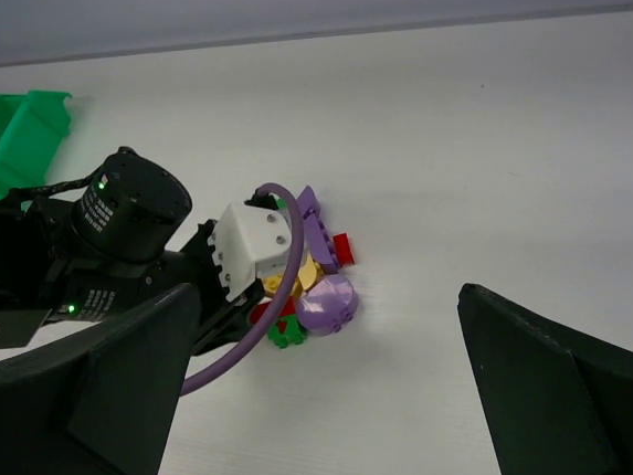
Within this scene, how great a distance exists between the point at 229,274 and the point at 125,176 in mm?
109

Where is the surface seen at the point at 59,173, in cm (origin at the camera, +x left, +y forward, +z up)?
(37.6, 63.9, 9.3)

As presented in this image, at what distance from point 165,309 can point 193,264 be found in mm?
221

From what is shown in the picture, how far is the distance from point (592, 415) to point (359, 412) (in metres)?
0.36

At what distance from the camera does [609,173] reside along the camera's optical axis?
443 mm

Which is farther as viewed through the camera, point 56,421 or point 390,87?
point 390,87

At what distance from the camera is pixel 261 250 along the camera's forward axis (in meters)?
0.30

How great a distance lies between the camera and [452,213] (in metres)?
0.47

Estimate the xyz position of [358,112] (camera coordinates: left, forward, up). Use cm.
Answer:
(-5.4, 55.8, 16.2)

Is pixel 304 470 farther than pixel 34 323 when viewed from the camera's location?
Yes

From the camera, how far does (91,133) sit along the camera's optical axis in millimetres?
661

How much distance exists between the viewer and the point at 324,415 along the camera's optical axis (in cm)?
41.1

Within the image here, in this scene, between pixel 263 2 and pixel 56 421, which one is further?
pixel 263 2

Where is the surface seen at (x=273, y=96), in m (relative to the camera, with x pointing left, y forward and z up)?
(0.060, 0.605, 0.196)

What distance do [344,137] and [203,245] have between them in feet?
0.88

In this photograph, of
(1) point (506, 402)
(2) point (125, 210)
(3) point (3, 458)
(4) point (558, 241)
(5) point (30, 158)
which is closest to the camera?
(3) point (3, 458)

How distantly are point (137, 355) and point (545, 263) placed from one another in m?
0.41

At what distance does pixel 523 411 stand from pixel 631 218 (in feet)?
1.38

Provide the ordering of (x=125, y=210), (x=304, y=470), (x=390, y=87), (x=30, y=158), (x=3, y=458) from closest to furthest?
1. (x=3, y=458)
2. (x=125, y=210)
3. (x=304, y=470)
4. (x=390, y=87)
5. (x=30, y=158)

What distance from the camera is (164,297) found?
0.13m

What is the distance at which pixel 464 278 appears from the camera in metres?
0.43

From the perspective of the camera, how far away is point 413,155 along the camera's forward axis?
510 mm

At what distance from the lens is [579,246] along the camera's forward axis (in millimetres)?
419
